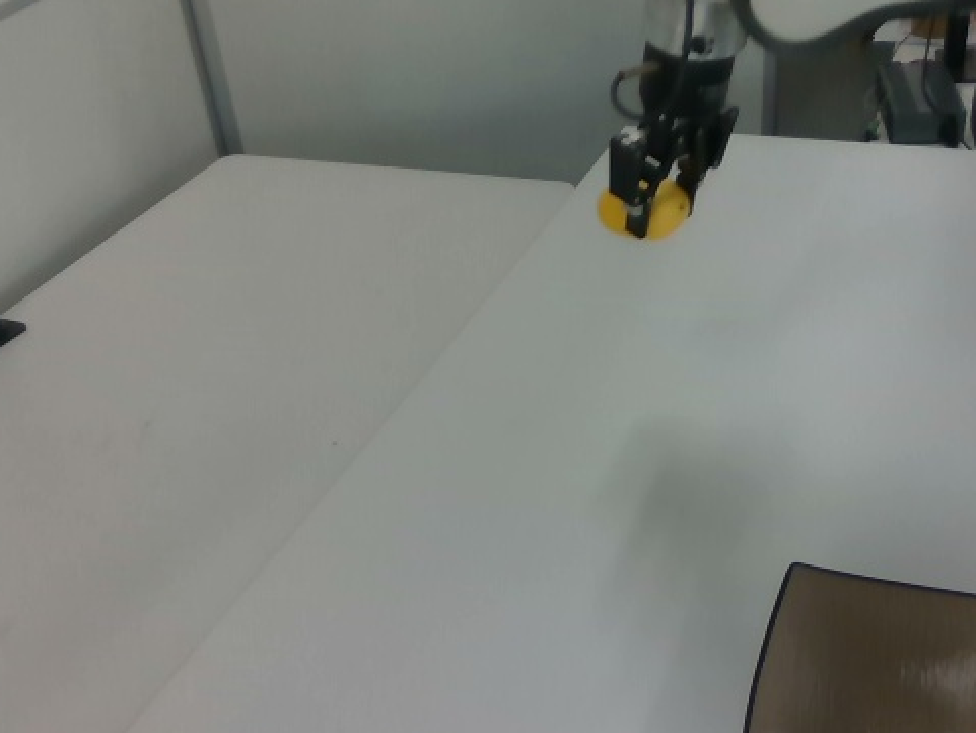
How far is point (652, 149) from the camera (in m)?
1.06
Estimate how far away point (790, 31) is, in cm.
85.7
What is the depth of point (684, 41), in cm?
97.8
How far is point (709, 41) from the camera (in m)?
0.98
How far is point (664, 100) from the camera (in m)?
1.02
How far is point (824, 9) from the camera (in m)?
0.84
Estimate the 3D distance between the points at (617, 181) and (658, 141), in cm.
5.1
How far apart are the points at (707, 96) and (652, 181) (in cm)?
9.1
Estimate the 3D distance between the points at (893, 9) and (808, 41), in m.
0.06
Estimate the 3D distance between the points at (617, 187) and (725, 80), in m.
0.13
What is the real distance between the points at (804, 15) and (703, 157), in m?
0.26
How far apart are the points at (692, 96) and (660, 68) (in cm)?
3.6
